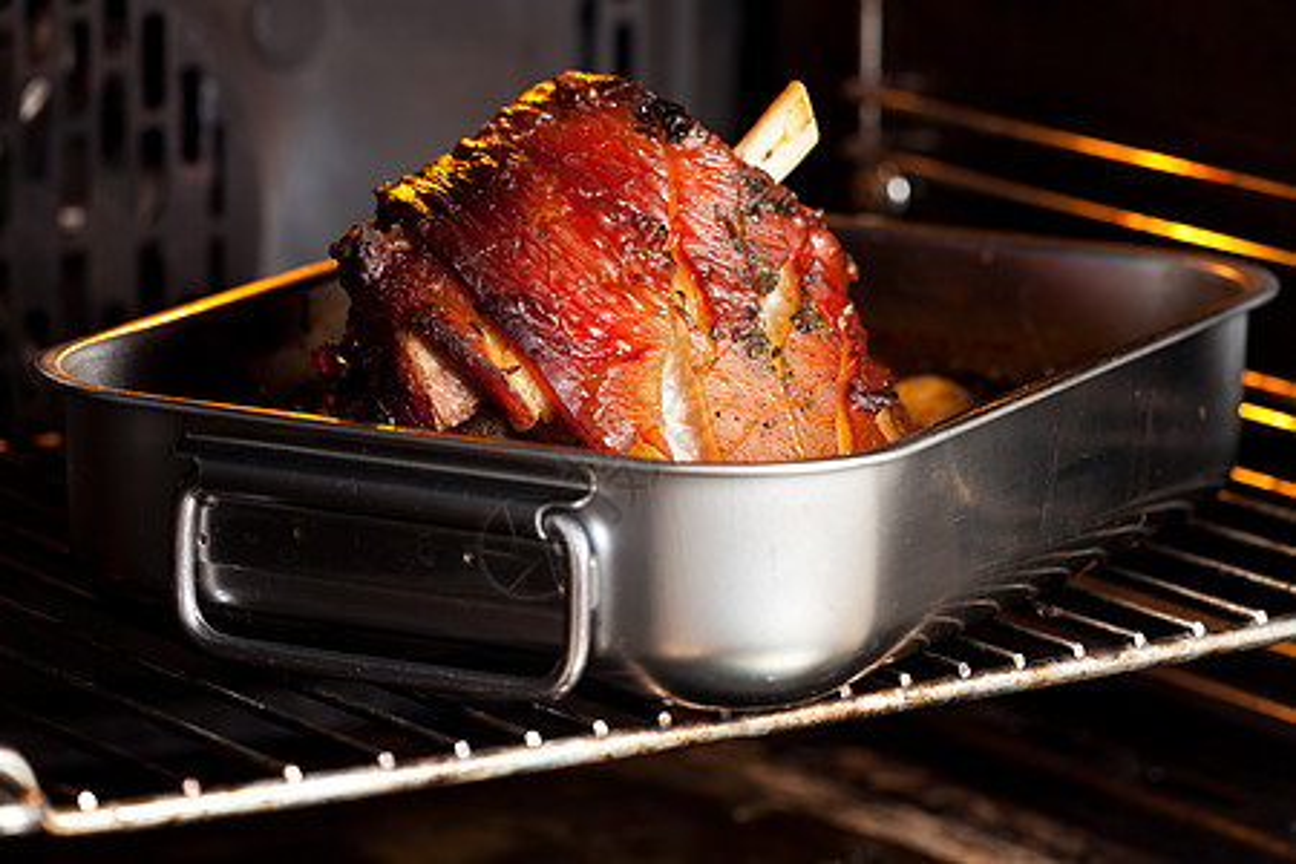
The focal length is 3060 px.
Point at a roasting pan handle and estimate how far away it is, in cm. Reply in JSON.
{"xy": [393, 663], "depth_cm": 91.7}
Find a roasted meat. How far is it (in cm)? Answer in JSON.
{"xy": [609, 292], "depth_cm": 96.4}
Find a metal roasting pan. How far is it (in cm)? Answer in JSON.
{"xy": [652, 531], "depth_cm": 88.4}
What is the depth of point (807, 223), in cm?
102.9
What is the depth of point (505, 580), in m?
0.898
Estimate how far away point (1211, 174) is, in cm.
126.8
